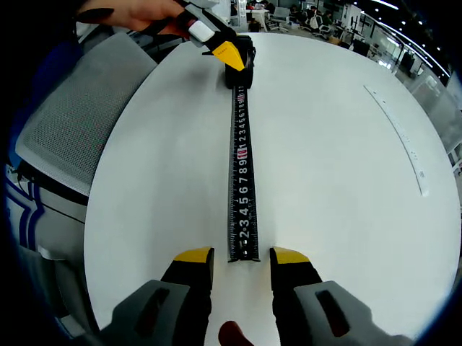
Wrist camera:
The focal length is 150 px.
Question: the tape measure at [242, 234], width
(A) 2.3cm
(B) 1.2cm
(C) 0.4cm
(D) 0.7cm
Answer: A

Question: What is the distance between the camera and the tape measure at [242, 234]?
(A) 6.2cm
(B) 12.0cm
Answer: B

